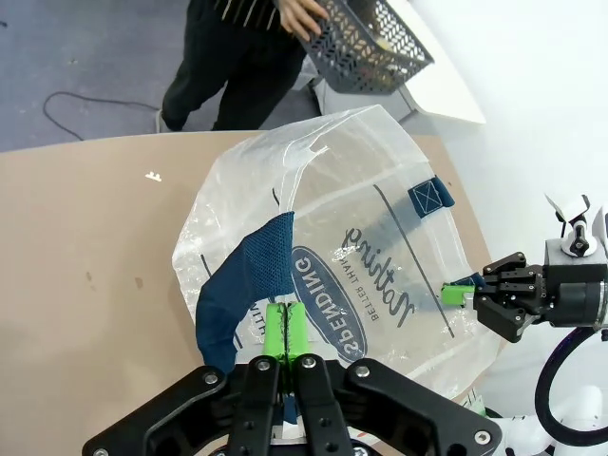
Comparing the navy handle at pixel 242,281 with point 104,58, the nearer to the camera is the navy handle at pixel 242,281.
Of point 170,76 and point 107,420, the more distant from the viewpoint is point 170,76.
Point 34,409 sits 239 mm from the camera.
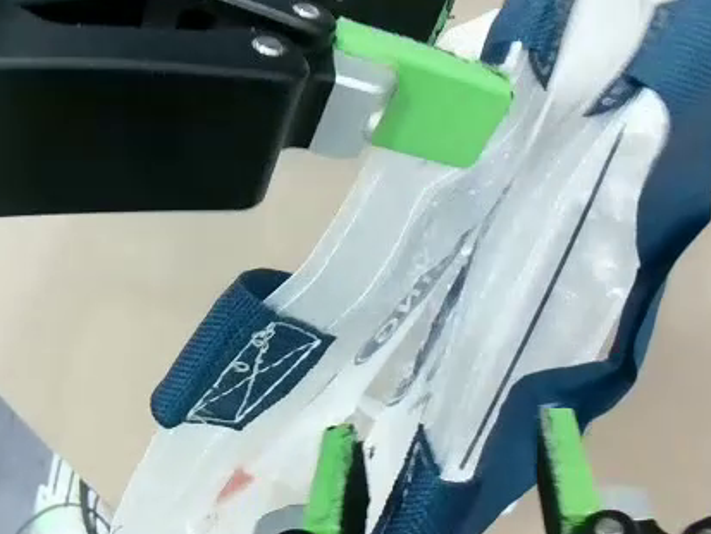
Comparing point 679,74 with point 162,107, the nearer to the camera is point 162,107.
Of point 173,198 and point 35,62, the more distant from the viewpoint is point 173,198.
Point 355,121 sits 112 mm from the camera.
